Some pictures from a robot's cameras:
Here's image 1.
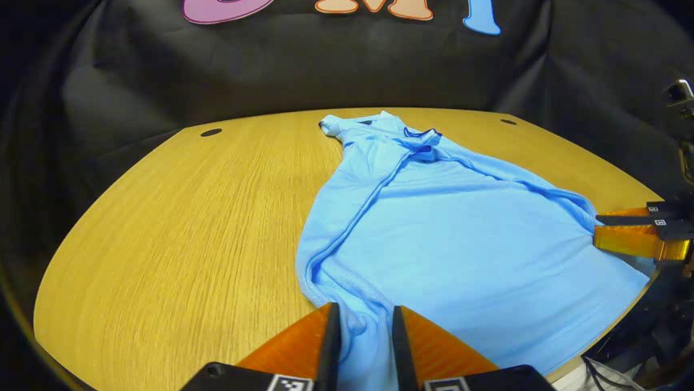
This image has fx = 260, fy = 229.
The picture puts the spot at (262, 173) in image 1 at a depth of thirty-three centimetres.
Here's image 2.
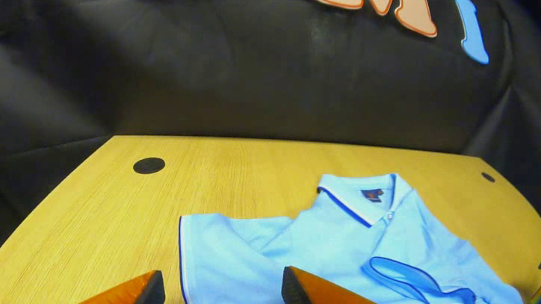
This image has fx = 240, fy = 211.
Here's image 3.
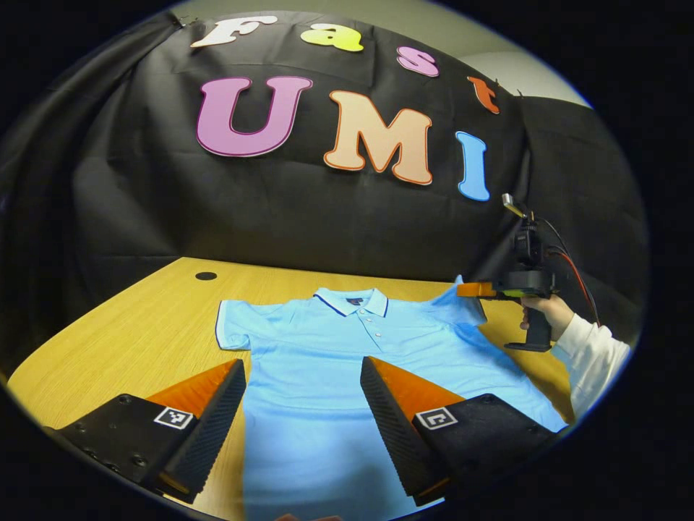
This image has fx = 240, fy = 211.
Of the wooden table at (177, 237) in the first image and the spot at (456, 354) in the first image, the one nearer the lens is the spot at (456, 354) in the first image.
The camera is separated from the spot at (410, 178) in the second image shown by thirty-eight centimetres.
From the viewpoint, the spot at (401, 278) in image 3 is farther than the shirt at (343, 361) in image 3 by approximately forty-two centimetres.
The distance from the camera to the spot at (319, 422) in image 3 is seventeen centimetres.
